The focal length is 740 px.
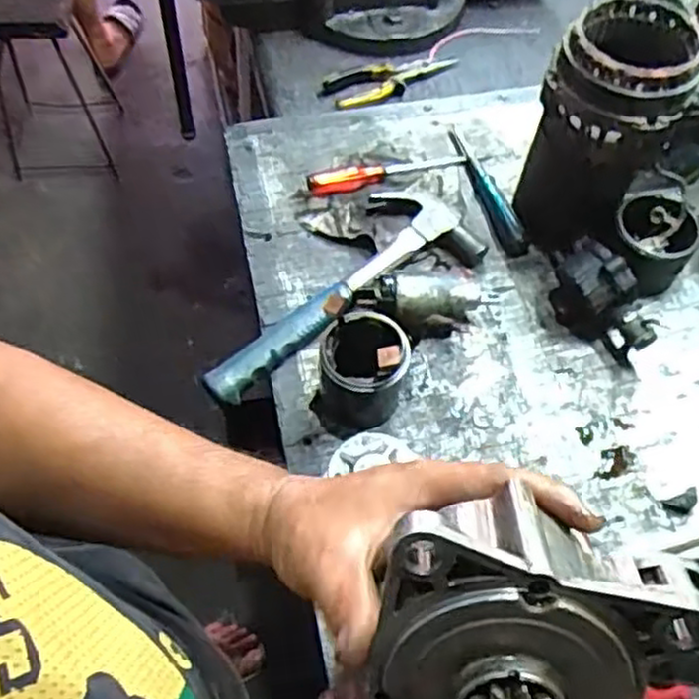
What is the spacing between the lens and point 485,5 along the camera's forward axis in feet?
3.579

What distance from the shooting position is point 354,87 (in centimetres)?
96.9

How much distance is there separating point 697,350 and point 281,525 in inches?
22.33

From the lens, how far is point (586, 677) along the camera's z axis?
11.35 inches

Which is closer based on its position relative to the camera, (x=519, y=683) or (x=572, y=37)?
(x=519, y=683)

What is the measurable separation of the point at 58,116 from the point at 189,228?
44.7 centimetres

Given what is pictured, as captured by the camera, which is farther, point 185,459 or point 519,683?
point 185,459

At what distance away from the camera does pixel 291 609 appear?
1.394m

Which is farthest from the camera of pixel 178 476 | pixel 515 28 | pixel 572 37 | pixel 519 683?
pixel 515 28

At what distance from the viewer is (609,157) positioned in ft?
2.296

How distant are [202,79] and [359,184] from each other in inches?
62.55

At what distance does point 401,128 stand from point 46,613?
74.8 centimetres

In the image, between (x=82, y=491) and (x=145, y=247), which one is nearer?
(x=82, y=491)

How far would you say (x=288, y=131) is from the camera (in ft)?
2.955

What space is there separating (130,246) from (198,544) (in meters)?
1.562

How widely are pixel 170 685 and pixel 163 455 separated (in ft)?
0.386

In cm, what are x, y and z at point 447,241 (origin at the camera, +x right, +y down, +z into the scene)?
(10.6, -11.7, 80.0)

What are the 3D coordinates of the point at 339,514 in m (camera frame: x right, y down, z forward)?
(-0.005, 0.080, 0.358)

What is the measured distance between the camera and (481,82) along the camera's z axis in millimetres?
1041

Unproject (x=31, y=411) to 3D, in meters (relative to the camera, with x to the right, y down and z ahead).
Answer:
(-0.177, 0.034, 0.410)

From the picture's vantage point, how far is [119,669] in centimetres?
32.1

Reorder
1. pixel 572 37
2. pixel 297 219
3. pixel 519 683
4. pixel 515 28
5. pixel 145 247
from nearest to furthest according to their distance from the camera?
pixel 519 683 → pixel 572 37 → pixel 297 219 → pixel 515 28 → pixel 145 247

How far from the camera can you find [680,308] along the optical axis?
2.612 ft
